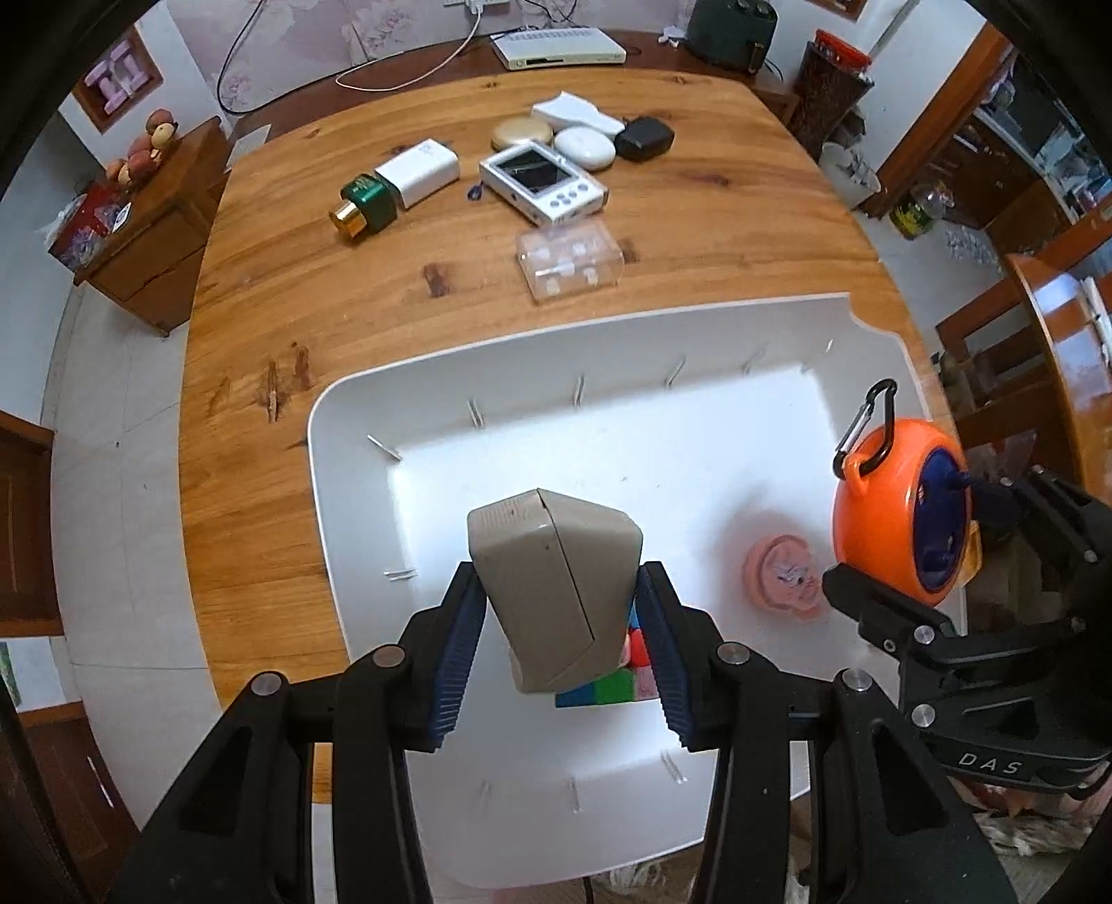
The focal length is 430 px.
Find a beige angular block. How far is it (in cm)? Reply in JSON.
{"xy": [557, 585], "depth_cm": 11.0}
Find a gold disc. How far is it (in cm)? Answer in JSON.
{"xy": [522, 133], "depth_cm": 28.4}
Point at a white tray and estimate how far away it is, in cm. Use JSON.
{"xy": [362, 432], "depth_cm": 19.8}
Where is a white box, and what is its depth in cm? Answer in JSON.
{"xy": [421, 171], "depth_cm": 25.8}
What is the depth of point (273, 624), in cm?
21.6
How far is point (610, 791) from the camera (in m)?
0.189
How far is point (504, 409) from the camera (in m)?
0.237
